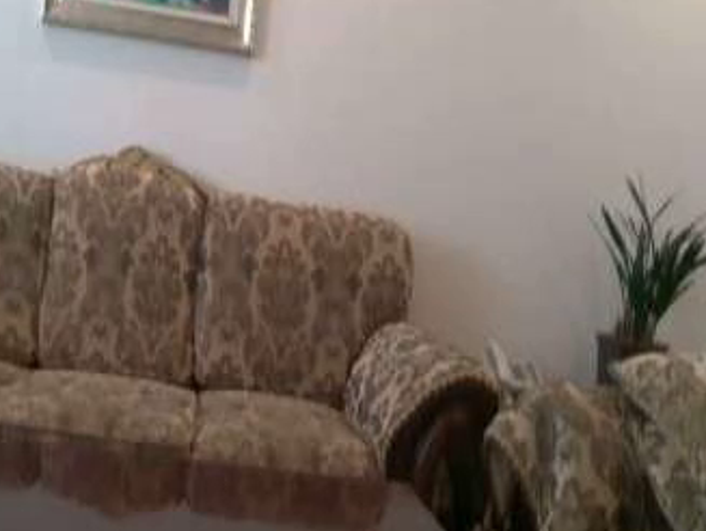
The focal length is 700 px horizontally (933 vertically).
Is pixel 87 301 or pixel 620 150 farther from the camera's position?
pixel 620 150

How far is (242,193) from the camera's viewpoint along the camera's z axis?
258.8cm

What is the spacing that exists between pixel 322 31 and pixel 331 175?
0.423 meters

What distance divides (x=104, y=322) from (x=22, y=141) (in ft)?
2.339

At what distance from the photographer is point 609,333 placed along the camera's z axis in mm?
2932

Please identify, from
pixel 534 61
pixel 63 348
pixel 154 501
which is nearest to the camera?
pixel 154 501

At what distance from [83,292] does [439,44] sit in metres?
1.575

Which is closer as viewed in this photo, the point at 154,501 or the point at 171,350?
the point at 154,501

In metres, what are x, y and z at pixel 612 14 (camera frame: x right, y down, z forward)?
(1.017, -0.750, 3.093)

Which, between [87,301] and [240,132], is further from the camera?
[240,132]

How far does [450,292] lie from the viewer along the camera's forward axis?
2996mm

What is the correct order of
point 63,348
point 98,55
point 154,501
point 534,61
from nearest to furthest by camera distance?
point 154,501
point 63,348
point 98,55
point 534,61

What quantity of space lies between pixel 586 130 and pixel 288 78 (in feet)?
4.053

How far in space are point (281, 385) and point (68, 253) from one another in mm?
831

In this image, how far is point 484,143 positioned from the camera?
9.857 feet

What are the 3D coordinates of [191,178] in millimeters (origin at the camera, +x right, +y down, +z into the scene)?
(-650, -261, 2757)

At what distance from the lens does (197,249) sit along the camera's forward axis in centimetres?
248.5

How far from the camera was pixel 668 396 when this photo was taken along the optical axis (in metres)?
1.721

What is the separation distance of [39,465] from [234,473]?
40.5cm

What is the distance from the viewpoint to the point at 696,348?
322.2 centimetres

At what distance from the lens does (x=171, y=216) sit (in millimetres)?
2476

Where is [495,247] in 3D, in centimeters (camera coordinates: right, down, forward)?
(56.5, -5.1, 303.1)

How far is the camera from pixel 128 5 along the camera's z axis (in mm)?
2692
